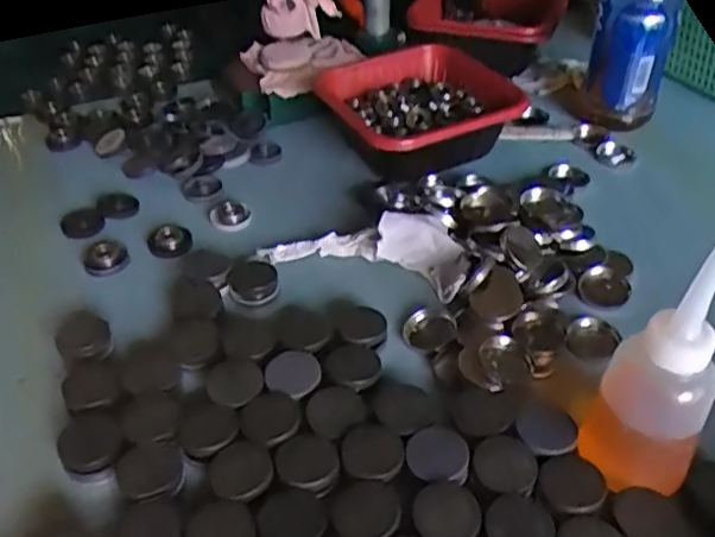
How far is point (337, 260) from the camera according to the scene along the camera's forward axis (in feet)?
1.627

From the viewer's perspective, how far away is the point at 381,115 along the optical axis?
21.95 inches

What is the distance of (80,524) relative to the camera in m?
0.334

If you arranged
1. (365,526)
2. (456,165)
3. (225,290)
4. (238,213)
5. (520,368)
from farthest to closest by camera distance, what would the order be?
(456,165) → (238,213) → (225,290) → (520,368) → (365,526)

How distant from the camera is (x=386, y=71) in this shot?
23.85 inches

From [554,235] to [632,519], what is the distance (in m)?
0.230

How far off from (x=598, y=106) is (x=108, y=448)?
50.5 centimetres

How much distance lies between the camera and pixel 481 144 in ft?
1.874

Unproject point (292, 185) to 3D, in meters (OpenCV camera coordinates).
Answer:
(-0.058, -0.074, 0.606)

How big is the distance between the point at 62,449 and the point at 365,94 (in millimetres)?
382

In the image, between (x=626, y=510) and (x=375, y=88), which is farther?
(x=375, y=88)

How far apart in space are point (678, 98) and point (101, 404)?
23.50 inches

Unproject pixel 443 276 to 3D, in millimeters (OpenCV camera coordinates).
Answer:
(60, 5, 473)

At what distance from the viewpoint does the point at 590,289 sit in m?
0.469

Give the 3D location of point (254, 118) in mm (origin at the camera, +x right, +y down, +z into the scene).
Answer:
(-93, -136, 613)

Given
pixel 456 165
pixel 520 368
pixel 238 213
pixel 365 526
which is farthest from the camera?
pixel 456 165

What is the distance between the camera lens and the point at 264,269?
1.588 feet

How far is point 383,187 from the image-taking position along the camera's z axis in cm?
52.8

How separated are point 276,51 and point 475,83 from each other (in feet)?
0.636

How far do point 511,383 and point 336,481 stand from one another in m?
0.121

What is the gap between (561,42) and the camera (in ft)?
2.441

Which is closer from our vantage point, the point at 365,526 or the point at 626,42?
the point at 365,526

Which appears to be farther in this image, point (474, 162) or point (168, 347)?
point (474, 162)
